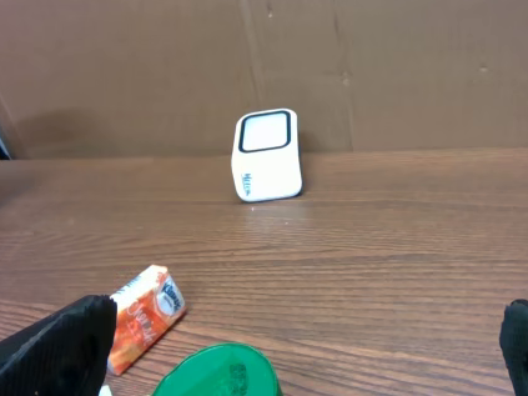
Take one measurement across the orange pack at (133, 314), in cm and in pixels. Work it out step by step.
Physical size ≈ 5.2 cm
Opposite edges: (114, 294), (156, 338)
Size in the image = √((156 - 114)² + (338 - 294)²) = 61 px
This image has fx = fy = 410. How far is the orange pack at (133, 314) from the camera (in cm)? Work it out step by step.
Depth = focal length × physical size / size in the image = 410 × 5.2 / 61 = 35.0 cm
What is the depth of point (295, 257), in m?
0.422
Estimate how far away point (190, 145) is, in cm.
75.5
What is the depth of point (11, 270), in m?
0.485
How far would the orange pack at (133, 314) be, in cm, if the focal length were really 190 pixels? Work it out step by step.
Depth = focal length × physical size / size in the image = 190 × 5.2 / 61 = 16.2 cm
